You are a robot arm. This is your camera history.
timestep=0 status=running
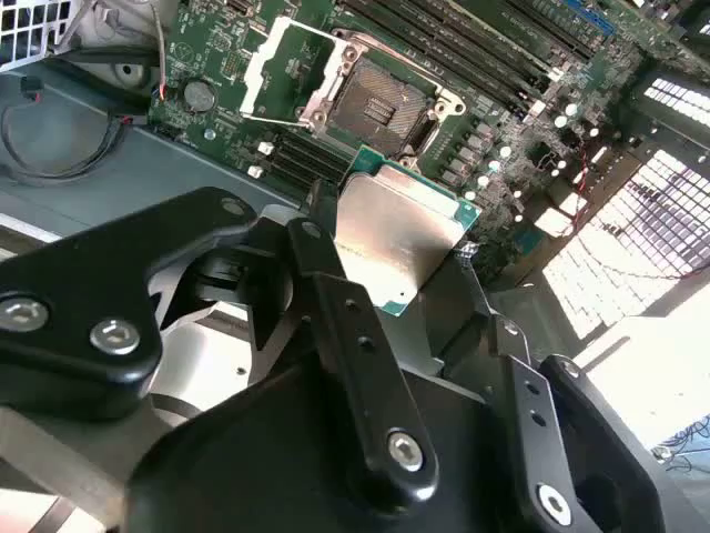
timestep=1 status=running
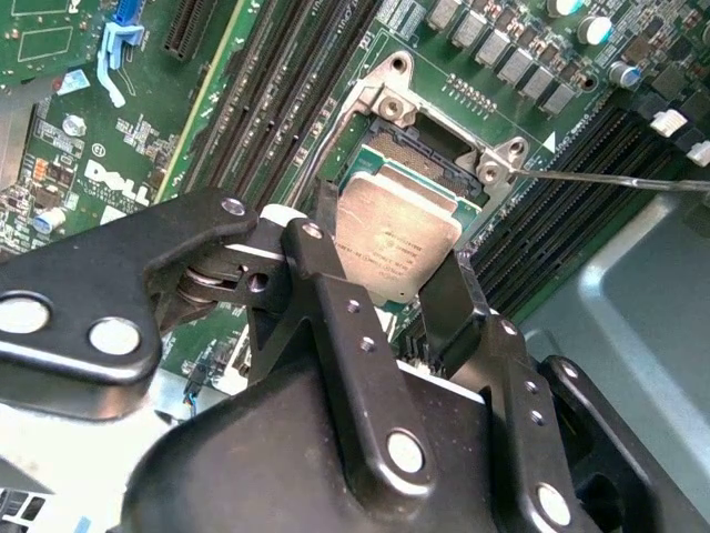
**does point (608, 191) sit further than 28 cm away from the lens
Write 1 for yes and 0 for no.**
0

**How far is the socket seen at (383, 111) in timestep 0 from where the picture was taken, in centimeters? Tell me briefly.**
30.4 cm or so.

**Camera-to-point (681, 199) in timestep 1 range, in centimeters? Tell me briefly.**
About 17.5 cm.

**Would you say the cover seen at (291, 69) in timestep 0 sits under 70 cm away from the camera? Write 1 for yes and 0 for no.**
1

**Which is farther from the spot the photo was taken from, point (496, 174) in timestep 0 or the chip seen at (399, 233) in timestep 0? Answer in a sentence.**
The more distant is point (496, 174) in timestep 0.

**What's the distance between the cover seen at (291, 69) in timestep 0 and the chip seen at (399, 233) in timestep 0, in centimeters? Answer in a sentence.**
I'd say 19.1 cm.

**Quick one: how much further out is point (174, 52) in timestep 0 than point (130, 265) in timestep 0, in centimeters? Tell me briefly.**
21.2 cm, approximately.

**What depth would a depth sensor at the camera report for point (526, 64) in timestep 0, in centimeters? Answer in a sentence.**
It's 28.4 cm away.

